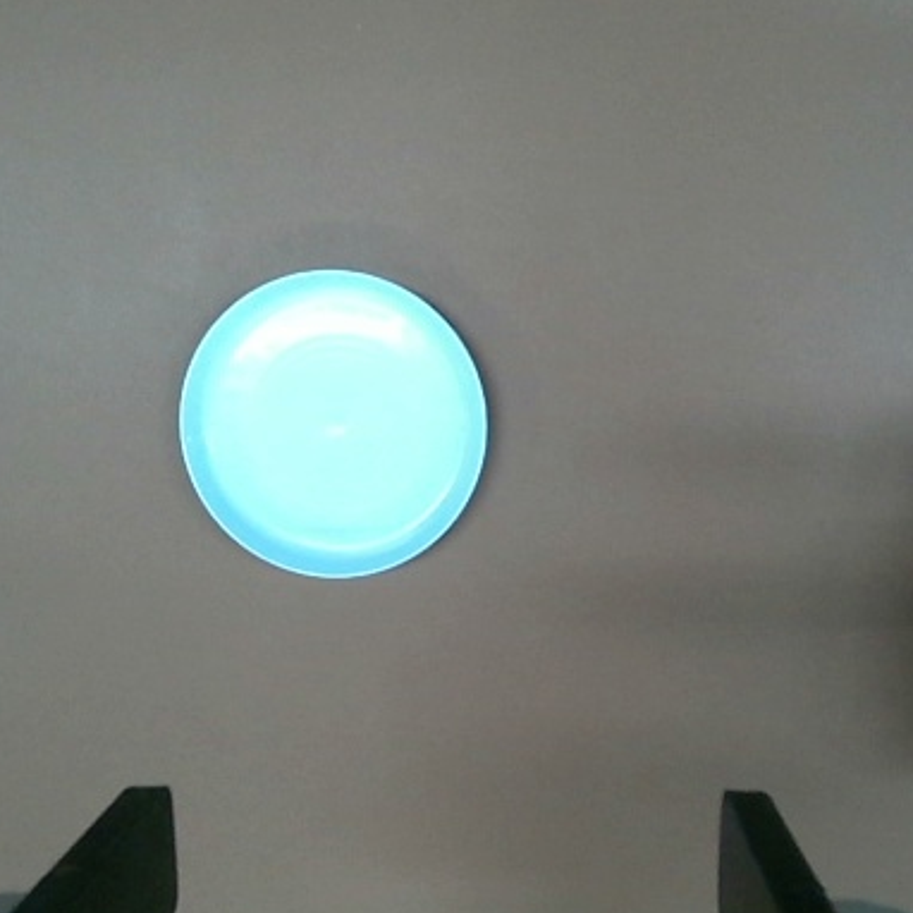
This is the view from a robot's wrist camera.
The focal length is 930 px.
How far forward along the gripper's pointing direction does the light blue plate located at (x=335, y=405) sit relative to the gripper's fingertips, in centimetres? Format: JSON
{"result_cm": 41.1}
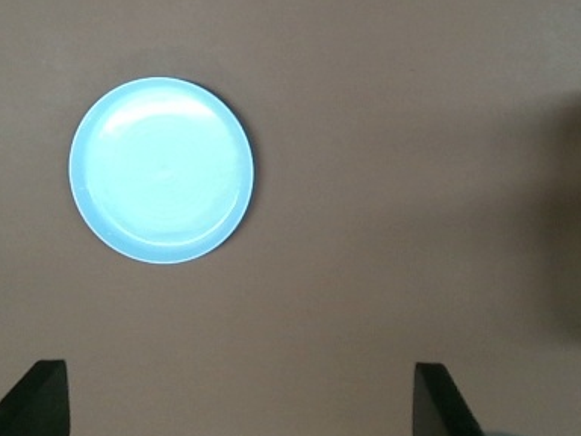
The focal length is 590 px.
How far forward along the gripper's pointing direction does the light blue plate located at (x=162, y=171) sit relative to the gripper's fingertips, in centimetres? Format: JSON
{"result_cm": 43.1}
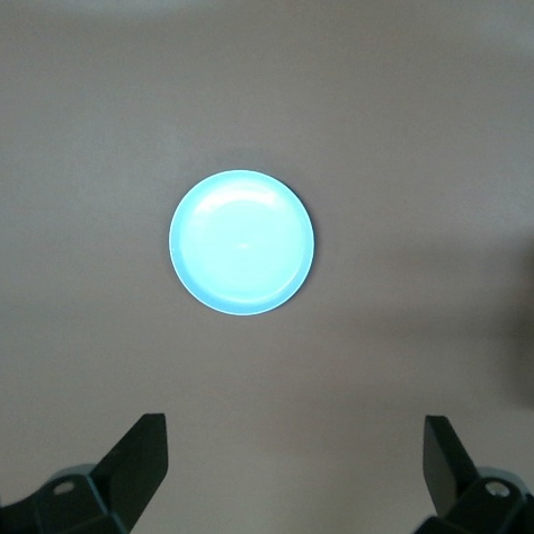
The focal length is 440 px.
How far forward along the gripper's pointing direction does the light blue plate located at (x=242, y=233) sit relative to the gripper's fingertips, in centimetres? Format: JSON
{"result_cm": 41.1}
